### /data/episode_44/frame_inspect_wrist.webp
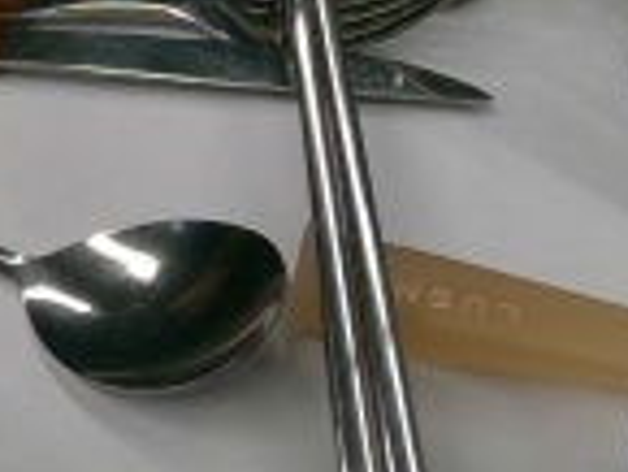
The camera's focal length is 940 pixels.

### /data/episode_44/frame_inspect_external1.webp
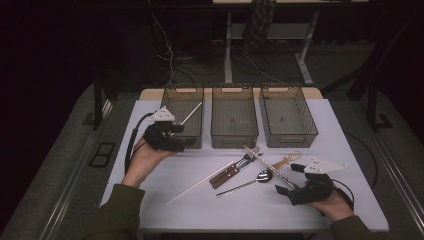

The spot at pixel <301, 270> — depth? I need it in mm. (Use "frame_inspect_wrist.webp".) Estimated at 161 mm.
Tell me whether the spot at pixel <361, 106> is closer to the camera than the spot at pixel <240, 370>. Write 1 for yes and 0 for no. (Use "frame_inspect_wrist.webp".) 0
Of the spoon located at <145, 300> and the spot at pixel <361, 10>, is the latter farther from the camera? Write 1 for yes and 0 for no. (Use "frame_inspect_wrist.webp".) 1
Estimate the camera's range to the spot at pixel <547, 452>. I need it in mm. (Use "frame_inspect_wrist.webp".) The camera is 158 mm from the spot at pixel <547, 452>.
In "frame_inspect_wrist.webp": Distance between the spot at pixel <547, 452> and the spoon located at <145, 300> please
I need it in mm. Looks like 67 mm.
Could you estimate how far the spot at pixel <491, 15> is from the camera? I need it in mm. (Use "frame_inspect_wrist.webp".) Looks like 230 mm.
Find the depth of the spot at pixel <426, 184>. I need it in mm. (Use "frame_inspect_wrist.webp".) The camera is 194 mm from the spot at pixel <426, 184>.
